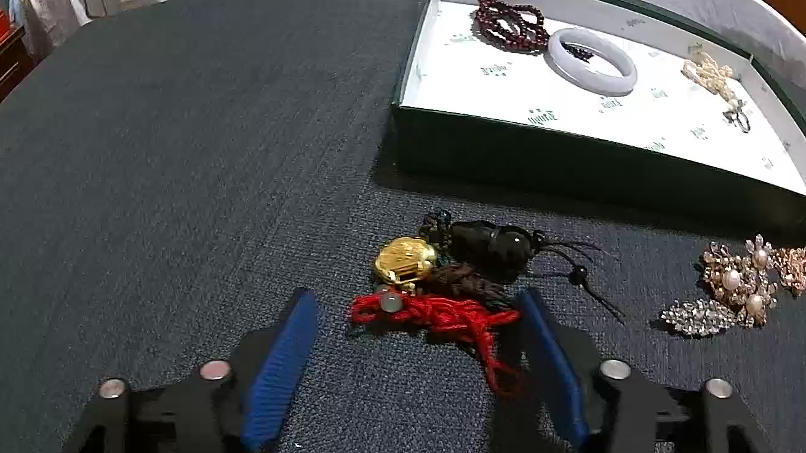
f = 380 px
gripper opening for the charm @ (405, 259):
0.8 inches
